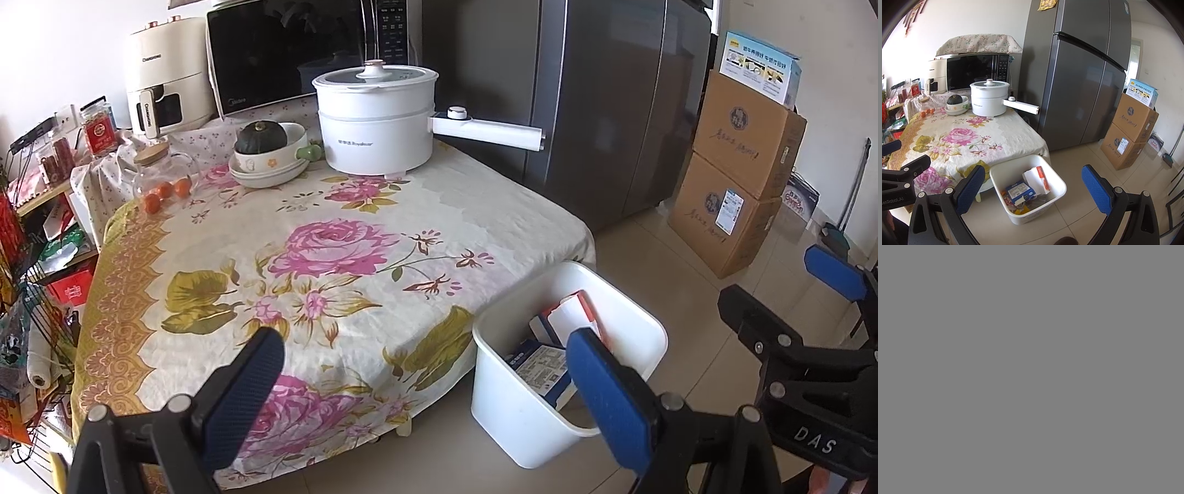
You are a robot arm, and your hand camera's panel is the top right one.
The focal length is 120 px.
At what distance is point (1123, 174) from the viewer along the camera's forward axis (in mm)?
755

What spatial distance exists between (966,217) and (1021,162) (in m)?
0.420

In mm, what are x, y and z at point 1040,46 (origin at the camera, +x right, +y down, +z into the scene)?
(44, -559, 602)

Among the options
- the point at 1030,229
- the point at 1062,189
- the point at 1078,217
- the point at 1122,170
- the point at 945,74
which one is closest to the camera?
the point at 1062,189

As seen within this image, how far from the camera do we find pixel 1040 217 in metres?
0.473

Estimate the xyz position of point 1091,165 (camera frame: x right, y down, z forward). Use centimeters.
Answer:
(46.7, 26.3, 83.1)

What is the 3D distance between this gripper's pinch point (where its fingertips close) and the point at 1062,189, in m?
0.315

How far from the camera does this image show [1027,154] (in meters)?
0.445

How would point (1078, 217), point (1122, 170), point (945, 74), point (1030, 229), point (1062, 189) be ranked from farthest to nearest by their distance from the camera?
point (1122, 170) → point (945, 74) → point (1078, 217) → point (1030, 229) → point (1062, 189)

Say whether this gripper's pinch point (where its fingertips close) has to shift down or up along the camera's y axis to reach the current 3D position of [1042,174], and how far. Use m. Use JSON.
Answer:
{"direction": "down", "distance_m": 0.136}

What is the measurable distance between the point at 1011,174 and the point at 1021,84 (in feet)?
2.730

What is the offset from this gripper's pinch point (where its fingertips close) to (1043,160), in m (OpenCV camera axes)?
(0.041, 0.080, 0.335)

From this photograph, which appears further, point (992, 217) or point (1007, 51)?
point (1007, 51)

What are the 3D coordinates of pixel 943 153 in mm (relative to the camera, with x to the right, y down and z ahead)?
(-344, 80, 341)

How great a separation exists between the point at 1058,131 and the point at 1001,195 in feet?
1.866

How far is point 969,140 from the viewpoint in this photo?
16.80 inches

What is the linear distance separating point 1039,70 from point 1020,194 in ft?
2.236

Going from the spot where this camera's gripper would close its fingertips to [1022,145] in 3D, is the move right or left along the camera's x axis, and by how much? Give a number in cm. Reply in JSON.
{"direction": "left", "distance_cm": 4.8}

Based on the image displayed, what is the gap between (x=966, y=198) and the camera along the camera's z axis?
6.6 cm

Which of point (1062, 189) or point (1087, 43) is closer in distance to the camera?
point (1062, 189)

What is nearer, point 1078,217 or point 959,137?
point 959,137

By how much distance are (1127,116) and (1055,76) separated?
693 millimetres

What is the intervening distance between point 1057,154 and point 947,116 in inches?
33.07

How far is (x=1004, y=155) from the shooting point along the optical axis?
394 mm

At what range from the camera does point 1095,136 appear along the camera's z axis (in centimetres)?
103.7

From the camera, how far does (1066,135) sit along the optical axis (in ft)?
2.729

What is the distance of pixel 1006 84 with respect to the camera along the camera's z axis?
615 millimetres
